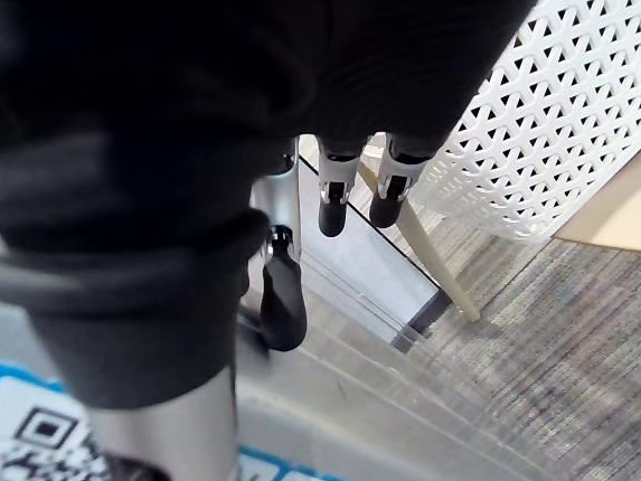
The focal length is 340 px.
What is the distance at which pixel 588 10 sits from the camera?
0.164m

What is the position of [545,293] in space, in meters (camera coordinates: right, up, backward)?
(0.449, -0.107, -0.671)

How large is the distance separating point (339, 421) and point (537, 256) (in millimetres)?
755

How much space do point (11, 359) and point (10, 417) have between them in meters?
0.016

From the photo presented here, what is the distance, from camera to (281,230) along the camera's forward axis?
127 mm

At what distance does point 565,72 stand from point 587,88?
0.063 ft

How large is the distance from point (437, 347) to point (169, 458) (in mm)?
811

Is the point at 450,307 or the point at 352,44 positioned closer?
the point at 352,44

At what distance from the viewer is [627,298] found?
1.855ft

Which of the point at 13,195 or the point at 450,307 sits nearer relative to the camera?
the point at 13,195

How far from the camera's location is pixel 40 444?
79 mm

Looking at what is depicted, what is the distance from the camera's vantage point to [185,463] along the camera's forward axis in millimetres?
63

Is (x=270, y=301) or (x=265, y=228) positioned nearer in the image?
(x=265, y=228)

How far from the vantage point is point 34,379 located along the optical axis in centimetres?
7.3

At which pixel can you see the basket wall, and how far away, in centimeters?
(554, 101), 17.9 centimeters

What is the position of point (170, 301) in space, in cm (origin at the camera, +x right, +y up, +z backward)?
(-2.3, -1.0, -5.3)

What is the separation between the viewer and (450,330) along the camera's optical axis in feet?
2.565

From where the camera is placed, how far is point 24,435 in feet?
0.253
